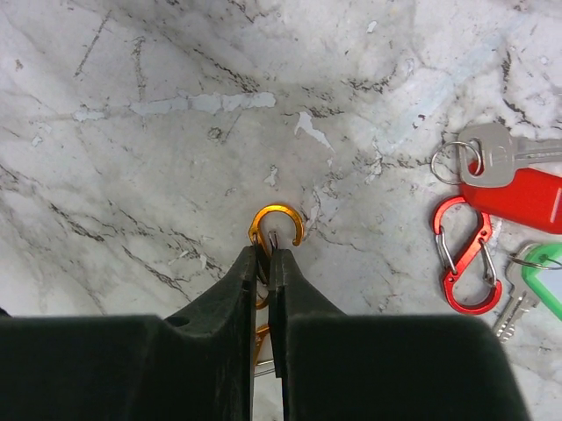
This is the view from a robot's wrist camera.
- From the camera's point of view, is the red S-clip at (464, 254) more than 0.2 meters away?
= nope
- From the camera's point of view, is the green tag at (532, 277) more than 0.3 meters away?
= nope
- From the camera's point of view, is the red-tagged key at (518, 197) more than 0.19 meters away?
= nope
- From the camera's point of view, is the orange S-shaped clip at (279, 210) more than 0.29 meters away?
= nope
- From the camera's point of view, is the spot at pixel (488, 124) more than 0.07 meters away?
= yep
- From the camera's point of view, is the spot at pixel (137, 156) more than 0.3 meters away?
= nope
